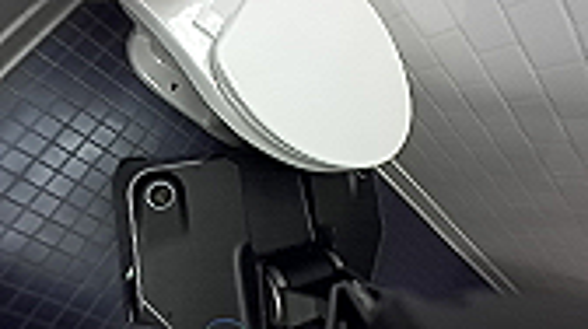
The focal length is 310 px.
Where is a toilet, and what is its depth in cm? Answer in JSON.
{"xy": [288, 64], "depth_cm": 54.1}
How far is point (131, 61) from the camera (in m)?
0.831
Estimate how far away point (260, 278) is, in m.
0.654
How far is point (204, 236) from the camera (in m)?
0.652
